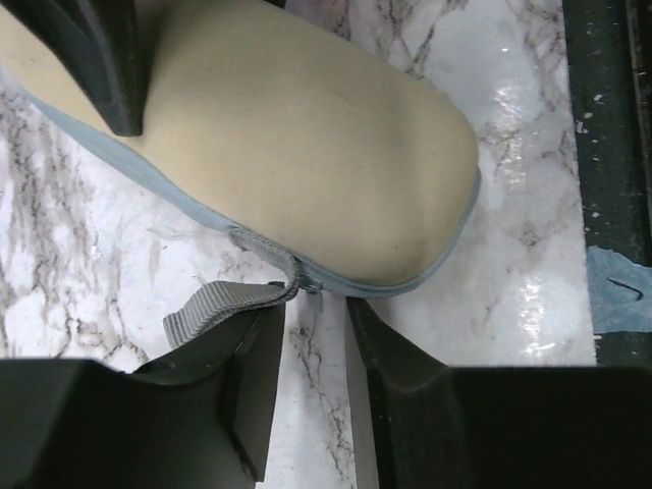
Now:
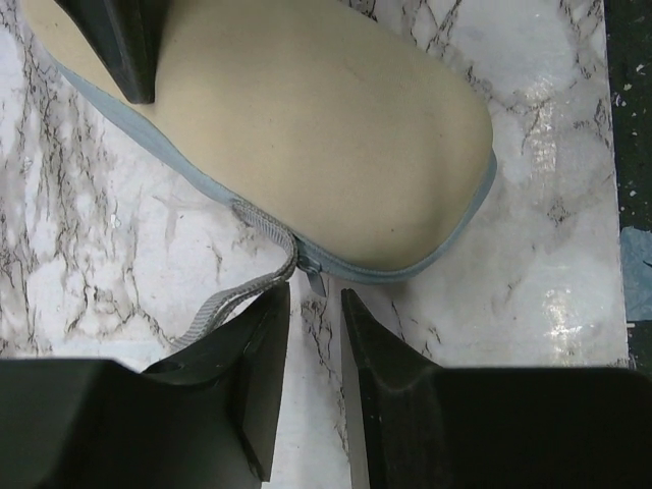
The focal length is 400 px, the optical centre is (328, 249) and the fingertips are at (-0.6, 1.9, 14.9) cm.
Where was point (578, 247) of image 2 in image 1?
[548, 269]
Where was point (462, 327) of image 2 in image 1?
[444, 347]
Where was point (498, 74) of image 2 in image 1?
[470, 106]
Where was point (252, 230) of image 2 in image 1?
[240, 258]
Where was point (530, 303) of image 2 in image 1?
[506, 323]
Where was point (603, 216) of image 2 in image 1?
[570, 240]
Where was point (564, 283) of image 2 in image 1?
[537, 304]
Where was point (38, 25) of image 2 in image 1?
[11, 59]
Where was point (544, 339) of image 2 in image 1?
[520, 356]
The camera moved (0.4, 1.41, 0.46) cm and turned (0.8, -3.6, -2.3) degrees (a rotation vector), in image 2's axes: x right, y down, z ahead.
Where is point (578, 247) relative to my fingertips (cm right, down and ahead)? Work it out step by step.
Match in image 1: (548, 269)
Lens distortion: small
Corrected for the turn = (548, 269) rotated by (-0.8, 3.6, 2.3) degrees = (581, 285)
Disparity in y = 285 - 247 = 38 px
Pixels from centre = 285 - 249 = 36 px
Depth = (focal length * move down - pixels from centre * move ahead) / disparity = (400 * 1.41 - 36 * 0.46) / 38 = (564 - 16.56) / 38 = 547.44 / 38 = 14.4 cm
Right of the camera = (x - centre x) * depth / focal length = (578 - 328) * 14.4 / 400 = 9.0 cm
Down from the camera = (y - centre y) * depth / focal length = (247 - 249) * 14.4 / 400 = -0.1 cm
From the fingertips = (right, down, depth) - fingertips = (9.0, -0.1, 14.4) - (-0.6, 1.9, 14.9) = (9.6, -2.0, -0.5) cm
Would the fingertips close on that exact spot? no
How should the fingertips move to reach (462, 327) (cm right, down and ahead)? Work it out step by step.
Match in image 1: (444, 347)
Lens distortion: small
Corrected for the turn = (444, 347) rotated by (-0.8, 3.6, 2.3) degrees = (468, 360)
Disparity in y = 360 - 327 = 33 px
Pixels from centre = 360 - 249 = 111 px
Depth = (focal length * move down - pixels from centre * move ahead) / disparity = (400 * 1.41 - 111 * 0.46) / 33 = (564 - 51.06) / 33 = 512.94 / 33 = 15.5 cm
Right of the camera = (x - centre x) * depth / focal length = (462 - 328) * 15.5 / 400 = 5.2 cm
Down from the camera = (y - centre y) * depth / focal length = (327 - 249) * 15.5 / 400 = 3.0 cm
From the fingertips = (right, down, depth) - fingertips = (5.2, 3.0, 15.5) - (-0.6, 1.9, 14.9) = (5.8, 1.1, 0.6) cm
Would the fingertips close on that exact spot? no
